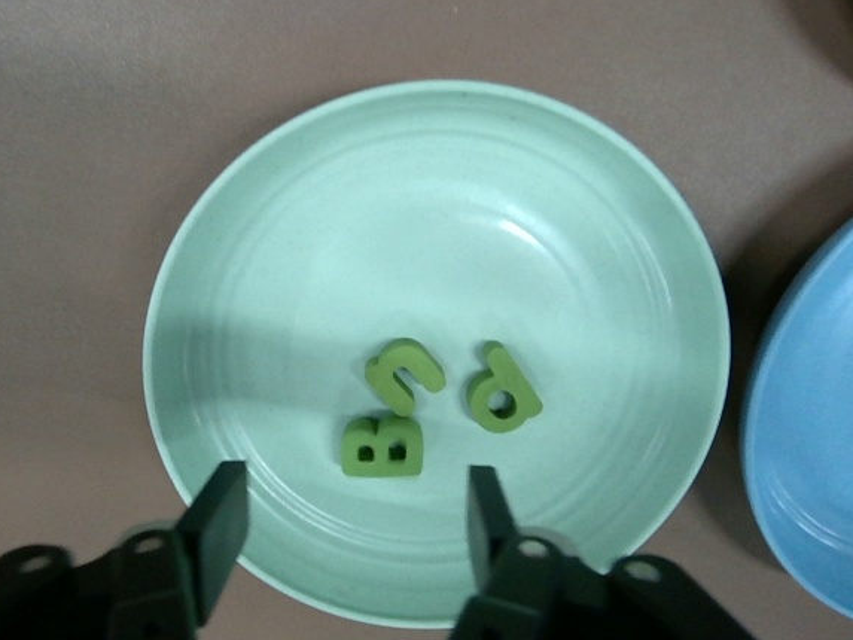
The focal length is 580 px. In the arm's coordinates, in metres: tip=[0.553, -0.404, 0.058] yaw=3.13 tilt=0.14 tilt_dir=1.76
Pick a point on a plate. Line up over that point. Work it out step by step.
Plate: at (456, 216)
Spot straight below the gripper: (361, 429)
Gap right in the picture ≈ 0.034 m
Gap up in the picture ≈ 0.077 m
Picture right, in the arm's axes = (cos(yaw), sin(yaw)) = (cos(3.13), sin(3.13)) = (-1.000, 0.012)
Picture up, in the arm's axes = (-sin(yaw), cos(yaw)) = (-0.012, -1.000)
Move = gap right · picture right + gap up · picture up = 0.034 · (-1.000, 0.012) + 0.077 · (-0.012, -1.000) = (-0.035, -0.077) m
Goal = tip + move = (0.553, -0.404) + (-0.035, -0.077) = (0.518, -0.481) m
Length of the move = √((-0.035)² + (-0.077)²) = 0.085 m
Lined up before moving (within 0.02 m)? 0.085 ≥ 0.02, so no
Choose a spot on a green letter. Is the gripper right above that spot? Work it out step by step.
Green letter: at (518, 405)
Spot straight below the gripper: (361, 429)
Gap right in the picture ≈ 0.057 m
Gap up in the picture ≈ 0.009 m
Picture right, in the arm's axes = (cos(yaw), sin(yaw)) = (cos(3.13), sin(3.13)) = (-1.000, 0.012)
Picture up, in the arm's axes = (-sin(yaw), cos(yaw)) = (-0.012, -1.000)
Move = gap right · picture right + gap up · picture up = 0.057 · (-1.000, 0.012) + 0.009 · (-0.012, -1.000) = (-0.057, -0.008) m
Goal = tip + move = (0.553, -0.404) + (-0.057, -0.008) = (0.496, -0.412) m
Length of the move = √((-0.057)² + (-0.008)²) = 0.058 m
Lined up (within 0.02 m)? 0.058 ≥ 0.02, so no
